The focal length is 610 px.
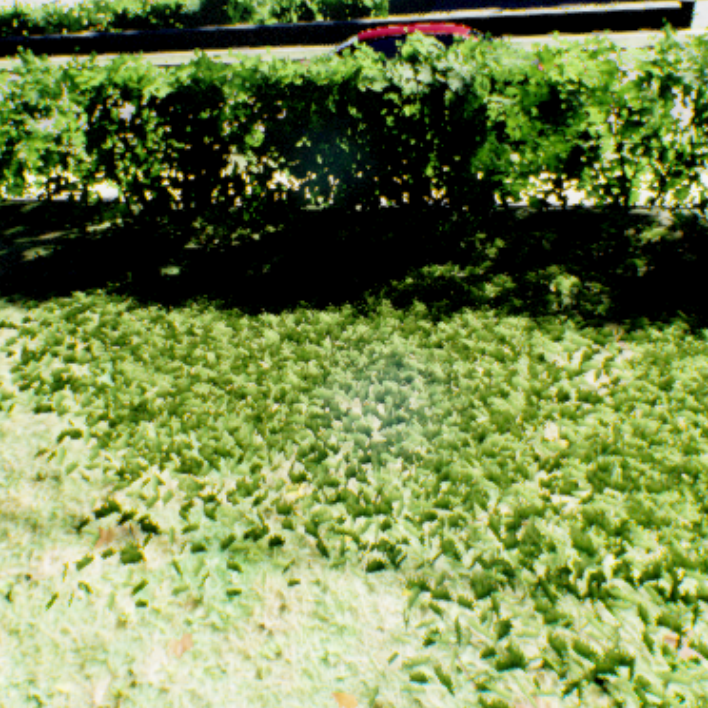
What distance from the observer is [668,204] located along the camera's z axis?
20.3 ft

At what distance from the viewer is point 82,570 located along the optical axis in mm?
3193

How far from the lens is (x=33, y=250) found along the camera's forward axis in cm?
657

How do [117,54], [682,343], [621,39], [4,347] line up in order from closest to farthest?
[682,343] → [4,347] → [621,39] → [117,54]

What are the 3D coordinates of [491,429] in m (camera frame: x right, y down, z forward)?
(0.81, 0.42, 3.71)

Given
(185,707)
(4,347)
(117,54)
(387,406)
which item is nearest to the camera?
(185,707)

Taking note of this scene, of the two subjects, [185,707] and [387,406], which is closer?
[185,707]

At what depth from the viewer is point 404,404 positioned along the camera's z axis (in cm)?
400

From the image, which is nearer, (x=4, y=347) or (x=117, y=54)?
(x=4, y=347)

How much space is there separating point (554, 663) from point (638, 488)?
1121mm

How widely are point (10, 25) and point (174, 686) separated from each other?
1081 inches

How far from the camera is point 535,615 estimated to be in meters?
2.86

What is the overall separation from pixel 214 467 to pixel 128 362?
135 cm

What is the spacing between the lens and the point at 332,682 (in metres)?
2.69

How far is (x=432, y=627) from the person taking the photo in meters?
2.85

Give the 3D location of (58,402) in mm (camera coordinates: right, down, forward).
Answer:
(-2032, 307, 4257)

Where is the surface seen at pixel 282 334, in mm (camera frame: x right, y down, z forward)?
(-560, -180, 4776)

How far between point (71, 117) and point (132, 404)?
4595 mm

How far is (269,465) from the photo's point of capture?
3698 mm

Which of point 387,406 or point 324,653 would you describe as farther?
point 387,406

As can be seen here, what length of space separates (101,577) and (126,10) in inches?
943

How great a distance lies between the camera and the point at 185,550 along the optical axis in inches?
128

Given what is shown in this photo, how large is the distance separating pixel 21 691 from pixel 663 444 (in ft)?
11.0
